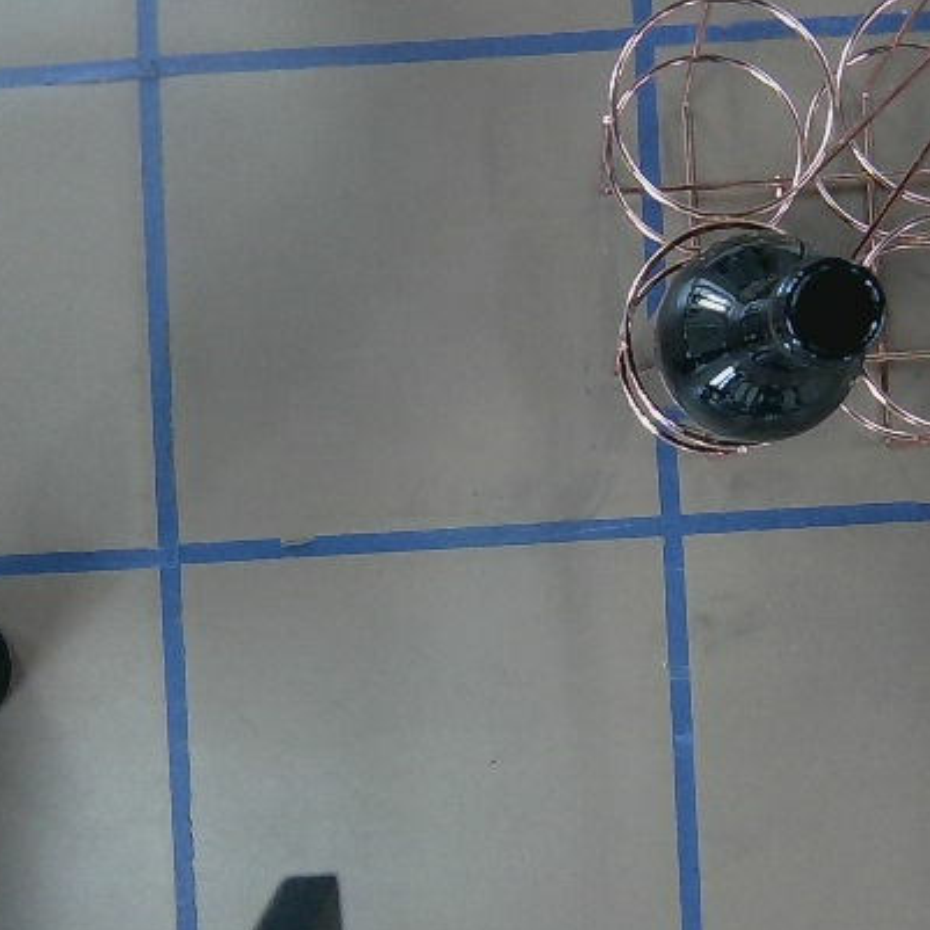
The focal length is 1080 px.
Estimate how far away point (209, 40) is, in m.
0.53
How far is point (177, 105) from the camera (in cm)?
52.9
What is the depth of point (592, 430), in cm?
52.8
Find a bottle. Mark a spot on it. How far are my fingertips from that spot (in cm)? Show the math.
Where the fingertips would meet: at (661, 884), depth: about 16.0 cm
Bottle: at (766, 379), depth: about 34.1 cm
Ahead = object depth - fingertip depth = 34.1 - 16.0 = 18.1 cm
Right of the fingertips: about 4.6 cm
Down from the fingertips: about -9.5 cm
Distance = sqrt(ahead^2 + right^2 + down^2) = sqrt(18.1^2 + 4.6^2 + (-9.5)^2) = 21.0 cm
